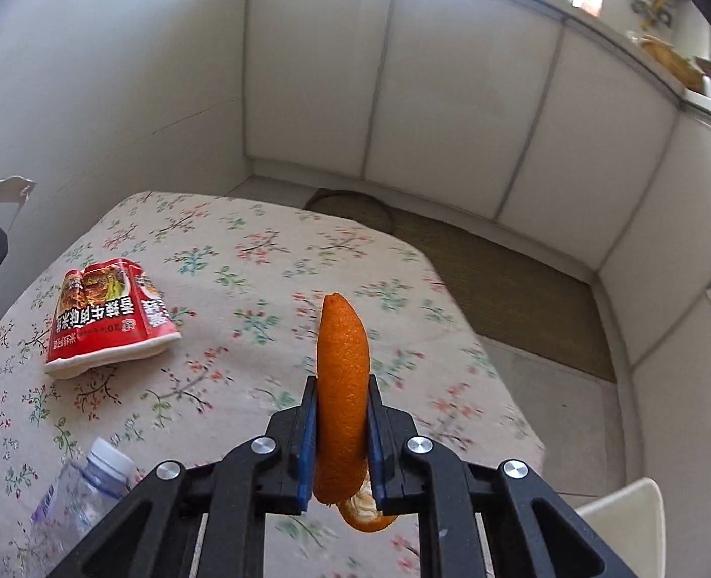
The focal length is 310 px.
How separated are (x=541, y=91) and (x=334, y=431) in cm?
81.9

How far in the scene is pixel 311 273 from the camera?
0.987ft

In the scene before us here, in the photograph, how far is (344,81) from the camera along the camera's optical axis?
0.669 metres

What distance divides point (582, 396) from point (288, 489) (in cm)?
75.4

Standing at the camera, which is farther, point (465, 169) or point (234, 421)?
point (465, 169)

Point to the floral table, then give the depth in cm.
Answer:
(257, 259), 30.0 cm

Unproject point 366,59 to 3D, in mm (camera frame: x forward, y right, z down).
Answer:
(614, 33, -567)

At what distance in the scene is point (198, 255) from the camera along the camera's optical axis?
29.1 centimetres

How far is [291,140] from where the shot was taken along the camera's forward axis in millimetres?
832

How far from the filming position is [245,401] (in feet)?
0.681

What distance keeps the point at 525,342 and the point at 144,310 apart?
28.04 inches

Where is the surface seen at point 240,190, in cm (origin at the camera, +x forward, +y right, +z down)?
(90.8, -35.9, -31.6)

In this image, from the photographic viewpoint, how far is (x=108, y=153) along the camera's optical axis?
420 mm

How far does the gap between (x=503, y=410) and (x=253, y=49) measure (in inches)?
37.96

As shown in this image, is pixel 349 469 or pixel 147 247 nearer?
pixel 349 469

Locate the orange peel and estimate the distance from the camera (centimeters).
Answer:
[343,381], 9.4 centimeters

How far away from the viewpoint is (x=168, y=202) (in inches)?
14.22

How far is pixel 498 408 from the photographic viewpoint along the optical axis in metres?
0.228

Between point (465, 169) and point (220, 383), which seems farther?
point (465, 169)
